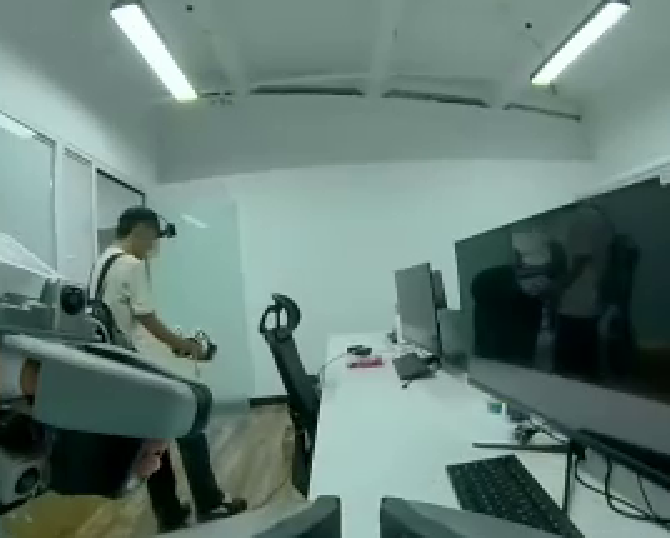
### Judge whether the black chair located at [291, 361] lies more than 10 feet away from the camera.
No

